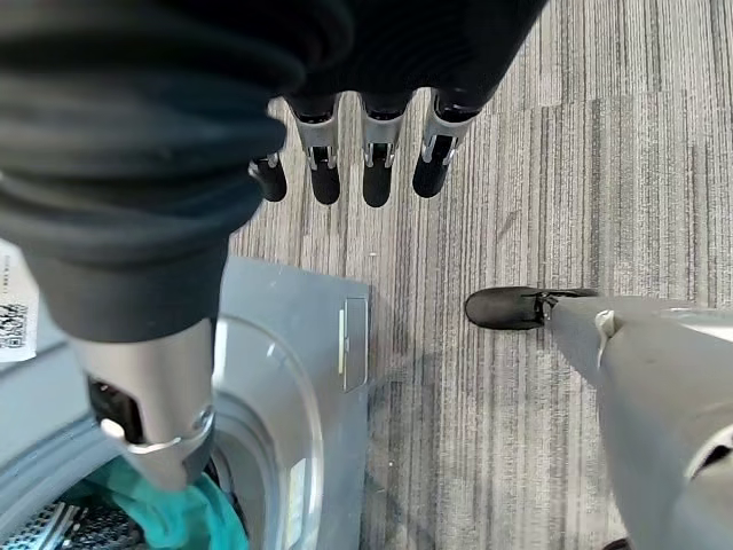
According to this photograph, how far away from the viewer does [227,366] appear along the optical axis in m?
0.253

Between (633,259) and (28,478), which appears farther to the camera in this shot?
(633,259)

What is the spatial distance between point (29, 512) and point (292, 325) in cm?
19.6

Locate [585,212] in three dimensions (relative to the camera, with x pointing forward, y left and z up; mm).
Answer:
(520, -339, 113)

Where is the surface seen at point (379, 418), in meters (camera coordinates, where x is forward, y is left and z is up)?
(0.585, -0.049, -0.207)

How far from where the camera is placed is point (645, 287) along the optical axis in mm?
493

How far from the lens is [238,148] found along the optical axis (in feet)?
0.179

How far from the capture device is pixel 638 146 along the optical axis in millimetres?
507

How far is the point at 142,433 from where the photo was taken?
2.73 inches

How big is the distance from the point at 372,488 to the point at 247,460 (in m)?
0.357

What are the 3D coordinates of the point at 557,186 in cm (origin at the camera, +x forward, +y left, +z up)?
(53.2, -30.6, 15.5)

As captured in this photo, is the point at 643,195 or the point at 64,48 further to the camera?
the point at 643,195

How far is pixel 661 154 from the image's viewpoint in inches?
19.61

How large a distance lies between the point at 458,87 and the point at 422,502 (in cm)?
61.4

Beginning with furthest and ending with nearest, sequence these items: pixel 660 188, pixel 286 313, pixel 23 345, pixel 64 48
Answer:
pixel 660 188 > pixel 286 313 > pixel 23 345 > pixel 64 48

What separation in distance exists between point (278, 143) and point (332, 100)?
0.048m

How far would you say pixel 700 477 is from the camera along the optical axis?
119 mm

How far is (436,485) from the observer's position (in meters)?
0.556

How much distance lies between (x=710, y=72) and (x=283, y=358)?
0.684m

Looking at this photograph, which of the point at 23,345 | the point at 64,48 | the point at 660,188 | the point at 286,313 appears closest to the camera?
the point at 64,48

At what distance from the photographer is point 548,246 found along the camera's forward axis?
53.0 centimetres

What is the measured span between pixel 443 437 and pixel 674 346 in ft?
1.396
